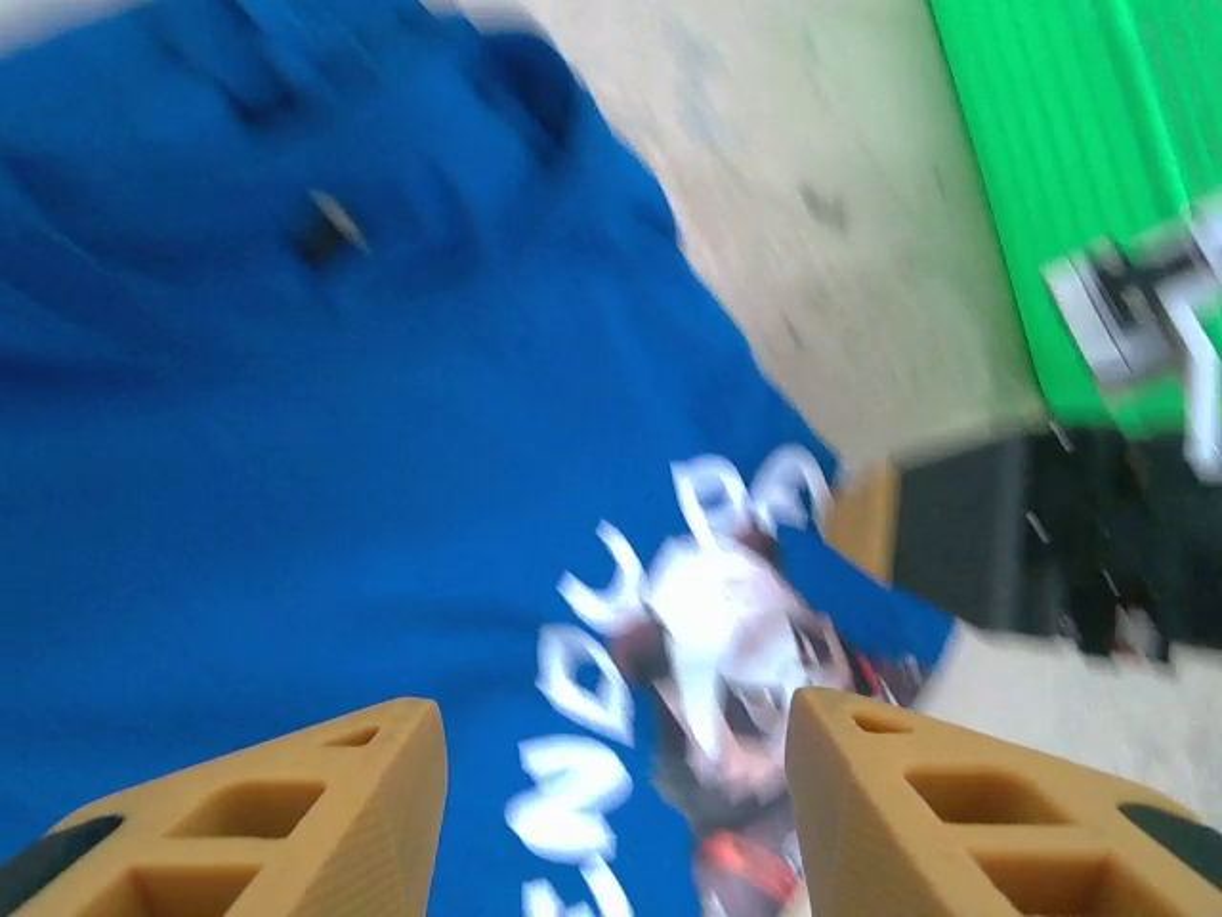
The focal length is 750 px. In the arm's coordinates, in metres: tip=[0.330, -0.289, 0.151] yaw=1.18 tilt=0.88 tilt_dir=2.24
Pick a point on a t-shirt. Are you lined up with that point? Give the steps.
T-shirt: at (384, 409)
Spot straight below the gripper: (367, 694)
Error right in the image ≈ -0.003 m
Error up in the image ≈ 0.080 m
Image right, in the arm's axes = (cos(yaw), sin(yaw)) = (cos(1.18), sin(1.18)) = (0.381, 0.925)
Image up, in the arm's axes = (-sin(yaw), cos(yaw)) = (-0.925, 0.381)
Move = error right · image right + error up · image up = -0.003 · (0.381, 0.925) + 0.080 · (-0.925, 0.381) = (-0.075, 0.028) m
New position = tip + move = (0.330, -0.289) + (-0.075, 0.028) = (0.255, -0.261) m
Length of the move = √((-0.075)² + 0.028²) = 0.080 m
Lined up (within 0.02 m)? 0.080 ≥ 0.02, so no
